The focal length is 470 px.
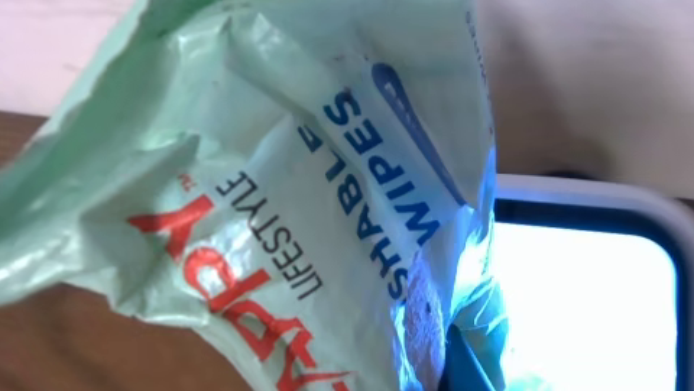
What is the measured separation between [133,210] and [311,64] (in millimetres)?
31

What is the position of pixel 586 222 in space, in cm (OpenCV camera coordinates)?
(6.1, 0.7, 11.5)

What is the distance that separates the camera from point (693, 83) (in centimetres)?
14.8

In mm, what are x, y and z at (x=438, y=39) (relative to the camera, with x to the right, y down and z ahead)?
(16, -27, 81)

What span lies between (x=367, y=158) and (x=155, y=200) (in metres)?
0.029

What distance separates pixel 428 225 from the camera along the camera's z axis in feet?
0.241

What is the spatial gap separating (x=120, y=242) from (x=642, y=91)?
6.61 inches

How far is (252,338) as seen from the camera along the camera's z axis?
0.205ft

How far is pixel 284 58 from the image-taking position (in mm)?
66

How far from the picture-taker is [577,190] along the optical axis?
12.0 centimetres

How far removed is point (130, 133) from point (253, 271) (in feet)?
0.086

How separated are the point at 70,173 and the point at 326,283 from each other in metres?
0.038

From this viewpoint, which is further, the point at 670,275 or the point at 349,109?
the point at 670,275

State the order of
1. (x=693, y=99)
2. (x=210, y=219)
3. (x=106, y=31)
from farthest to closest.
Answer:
(x=106, y=31)
(x=693, y=99)
(x=210, y=219)

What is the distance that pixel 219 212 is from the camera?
0.062 metres

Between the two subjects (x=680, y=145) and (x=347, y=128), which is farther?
(x=680, y=145)

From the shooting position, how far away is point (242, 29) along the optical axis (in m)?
0.066

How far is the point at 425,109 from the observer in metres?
0.079

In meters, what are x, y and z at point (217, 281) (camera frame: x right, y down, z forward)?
(-0.017, 0.011, 0.062)

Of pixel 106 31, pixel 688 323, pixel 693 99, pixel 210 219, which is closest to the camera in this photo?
pixel 210 219

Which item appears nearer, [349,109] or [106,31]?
[349,109]

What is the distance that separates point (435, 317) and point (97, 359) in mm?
194

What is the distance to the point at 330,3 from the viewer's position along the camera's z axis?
0.072 metres
